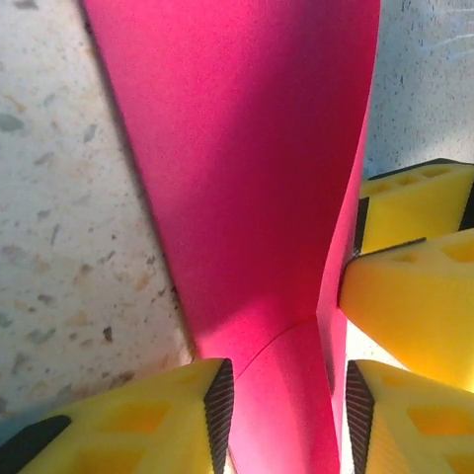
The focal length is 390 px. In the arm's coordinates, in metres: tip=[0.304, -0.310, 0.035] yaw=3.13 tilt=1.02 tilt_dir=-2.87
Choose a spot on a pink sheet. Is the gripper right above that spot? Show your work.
Pink sheet: at (241, 94)
Going straight down, the gripper lands at: (230, 354)
Gap right in the image: about 0.003 m
Gap up in the image: about 0.066 m
Image right, in the arm's axes = (cos(yaw), sin(yaw)) = (cos(3.13), sin(3.13)) = (-1.000, 0.012)
Image up, in the arm's axes = (-sin(yaw), cos(yaw)) = (-0.012, -1.000)
Move = gap right * image right + gap up * image up = 0.003 * (-1.000, 0.012) + 0.066 * (-0.012, -1.000) = (-0.004, -0.066) m
Target = tip + move = (0.304, -0.310) + (-0.004, -0.066) = (0.300, -0.376) m
Distance to move = sqrt((-0.004)^2 + (-0.066)^2) = 0.066 m
Lined up (within 0.02 m)? 0.066 >= 0.02, so no
